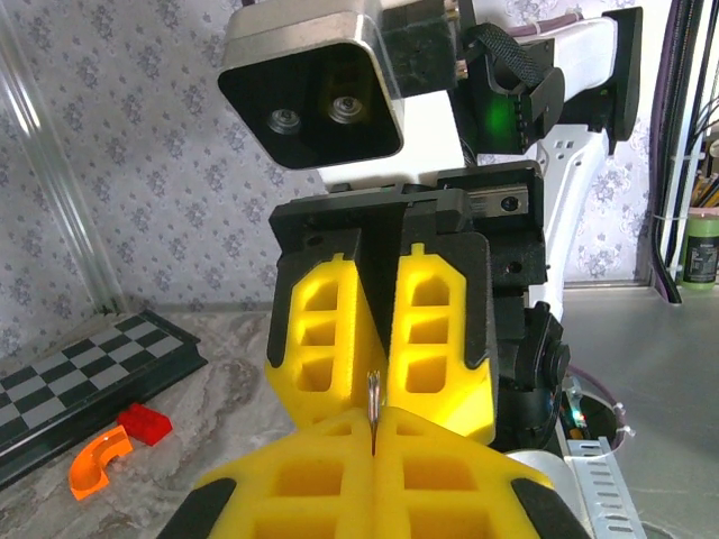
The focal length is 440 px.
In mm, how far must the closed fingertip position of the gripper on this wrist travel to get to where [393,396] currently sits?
17

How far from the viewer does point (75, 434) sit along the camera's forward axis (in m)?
0.530

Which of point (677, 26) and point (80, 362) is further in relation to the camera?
point (80, 362)

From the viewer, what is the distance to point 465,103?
24.0cm

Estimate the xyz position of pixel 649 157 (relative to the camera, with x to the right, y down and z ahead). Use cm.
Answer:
(41.1, -16.2, 62.9)

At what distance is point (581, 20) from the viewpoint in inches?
15.26

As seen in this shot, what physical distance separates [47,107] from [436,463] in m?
0.948

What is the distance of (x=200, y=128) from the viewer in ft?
2.410

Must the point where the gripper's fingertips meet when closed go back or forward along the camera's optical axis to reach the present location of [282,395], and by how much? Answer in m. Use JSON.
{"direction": "forward", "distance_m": 0.027}

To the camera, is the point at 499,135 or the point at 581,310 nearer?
the point at 499,135

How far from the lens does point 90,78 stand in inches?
28.62

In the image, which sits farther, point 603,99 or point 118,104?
point 118,104

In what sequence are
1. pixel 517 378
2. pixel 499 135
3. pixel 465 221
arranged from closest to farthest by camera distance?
pixel 465 221
pixel 499 135
pixel 517 378

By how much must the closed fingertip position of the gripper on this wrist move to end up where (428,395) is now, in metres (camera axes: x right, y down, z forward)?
(0.014, -0.004, 0.014)

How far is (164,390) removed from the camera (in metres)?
0.610

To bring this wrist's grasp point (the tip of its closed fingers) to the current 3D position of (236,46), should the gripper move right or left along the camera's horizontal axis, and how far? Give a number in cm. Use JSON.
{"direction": "left", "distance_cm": 3.3}

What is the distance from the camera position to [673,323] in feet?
1.965

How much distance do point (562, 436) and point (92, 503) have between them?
496 millimetres

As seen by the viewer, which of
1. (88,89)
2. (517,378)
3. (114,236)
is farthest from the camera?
(114,236)

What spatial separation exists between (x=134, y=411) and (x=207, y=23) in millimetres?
563

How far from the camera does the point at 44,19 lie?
69.6cm

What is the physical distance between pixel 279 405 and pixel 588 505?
350mm

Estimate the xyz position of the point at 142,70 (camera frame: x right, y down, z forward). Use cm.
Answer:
(-36.1, -32.5, 70.7)

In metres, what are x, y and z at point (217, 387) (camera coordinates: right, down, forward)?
(-0.202, 0.161, 0.601)

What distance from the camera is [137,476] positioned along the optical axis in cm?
47.7

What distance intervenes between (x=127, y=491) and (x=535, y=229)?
504mm

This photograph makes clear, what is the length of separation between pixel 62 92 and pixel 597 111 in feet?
2.704
